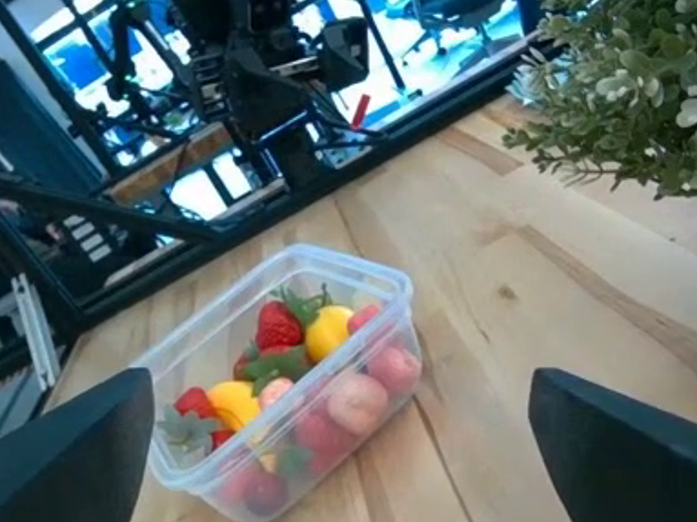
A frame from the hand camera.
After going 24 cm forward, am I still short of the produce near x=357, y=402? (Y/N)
N
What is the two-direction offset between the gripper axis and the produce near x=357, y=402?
right by 1.8 cm; down by 11.1 cm
